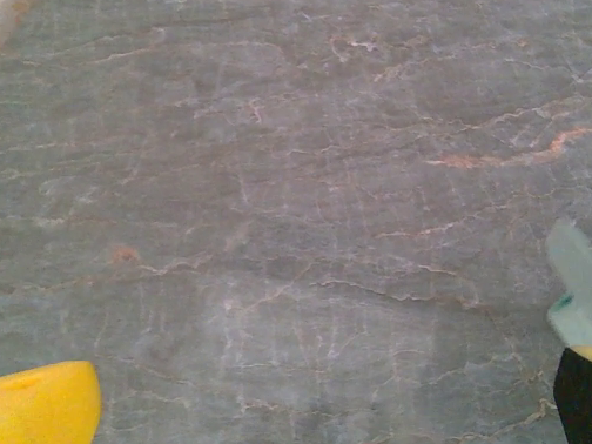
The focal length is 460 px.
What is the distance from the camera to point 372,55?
0.366 metres

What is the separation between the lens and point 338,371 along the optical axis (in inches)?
10.76

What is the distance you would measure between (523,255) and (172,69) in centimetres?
29.6

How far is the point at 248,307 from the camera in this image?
0.955 feet

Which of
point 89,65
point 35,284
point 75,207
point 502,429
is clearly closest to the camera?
point 502,429

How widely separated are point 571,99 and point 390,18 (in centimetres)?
15.9

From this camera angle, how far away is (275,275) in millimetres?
298

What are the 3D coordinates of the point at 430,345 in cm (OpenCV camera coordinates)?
(8.1, 7.4, 27.6)

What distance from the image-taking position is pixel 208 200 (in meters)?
0.322

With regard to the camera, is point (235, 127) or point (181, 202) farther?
point (235, 127)

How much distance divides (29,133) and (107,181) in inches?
3.11

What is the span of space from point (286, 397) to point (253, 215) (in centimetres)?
11.7

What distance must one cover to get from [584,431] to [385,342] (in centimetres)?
19.7

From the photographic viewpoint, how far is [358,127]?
1.114ft

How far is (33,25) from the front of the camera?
15.60 inches

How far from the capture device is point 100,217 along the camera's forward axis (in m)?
0.321

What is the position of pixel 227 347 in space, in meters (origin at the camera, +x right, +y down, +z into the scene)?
(-0.041, 0.075, 0.282)

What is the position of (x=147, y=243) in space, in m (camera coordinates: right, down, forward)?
(-0.098, 0.014, 0.311)

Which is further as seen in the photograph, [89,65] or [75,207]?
[89,65]

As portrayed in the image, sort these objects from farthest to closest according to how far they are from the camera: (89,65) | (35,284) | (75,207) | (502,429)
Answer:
(89,65) → (75,207) → (35,284) → (502,429)

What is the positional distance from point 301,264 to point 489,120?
0.588ft

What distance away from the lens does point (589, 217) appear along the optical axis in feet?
0.991

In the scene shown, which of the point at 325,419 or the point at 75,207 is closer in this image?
the point at 325,419
